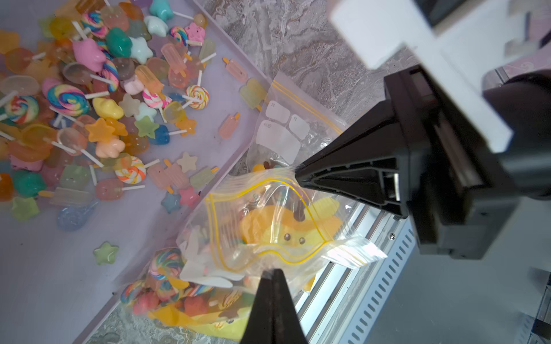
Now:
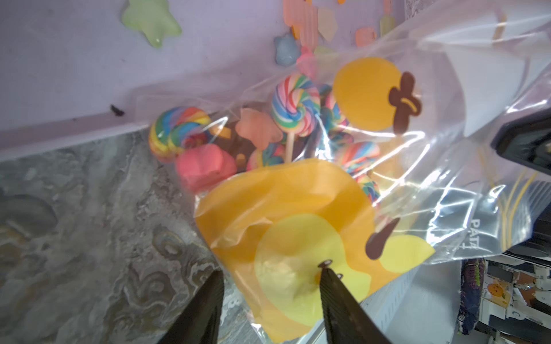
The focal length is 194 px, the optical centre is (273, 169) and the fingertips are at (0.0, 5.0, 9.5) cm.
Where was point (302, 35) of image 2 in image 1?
[176, 184]
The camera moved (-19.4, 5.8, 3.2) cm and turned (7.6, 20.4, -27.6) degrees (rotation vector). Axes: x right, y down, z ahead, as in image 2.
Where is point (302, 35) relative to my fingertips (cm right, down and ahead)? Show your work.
Match in image 1: (176, 184)
Lens distortion: small
Without the rotation = (176, 184) rotated by (-7.6, -20.4, 27.6) degrees = (67, 136)
Shift in x = 67 − 302 = -235 px
Pixels from centre = 67 − 273 = -206 px
Depth = (focal length × move right − pixels from centre × move ahead) / shift = (194 × (-19.4) − (-206) × 3.2) / (-235) = (-3763.6 − (-659.2)) / (-235) = -3104.4 / (-235) = 13.2 cm
Right of the camera ≈ 2.0 cm
Down from the camera ≈ -8.6 cm
From the fingertips = (right, down, depth) − fingertips = (2.0, -8.6, 13.2) − (0.0, 5.0, 9.5) = (2.0, -13.6, 3.7) cm
Would the fingertips close on that exact spot? no
